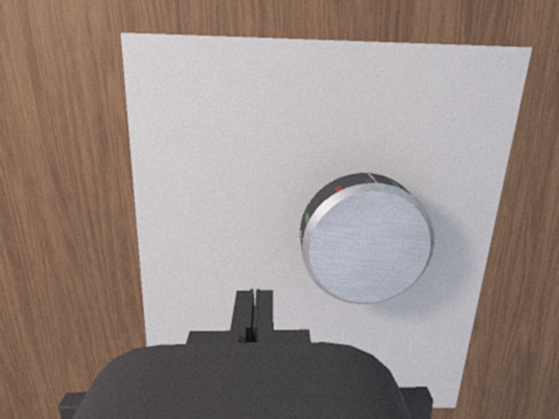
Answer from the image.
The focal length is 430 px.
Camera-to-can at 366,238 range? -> ~0.269 metres
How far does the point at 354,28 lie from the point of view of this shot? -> ~0.261 metres
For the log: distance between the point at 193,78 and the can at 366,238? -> ~0.148 metres
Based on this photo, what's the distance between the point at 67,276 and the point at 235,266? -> ~0.123 metres
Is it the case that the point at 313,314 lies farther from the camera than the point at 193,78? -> Yes
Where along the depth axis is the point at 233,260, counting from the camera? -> ~0.311 metres
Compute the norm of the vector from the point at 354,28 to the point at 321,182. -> ~0.099 metres
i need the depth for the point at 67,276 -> ~0.313 metres
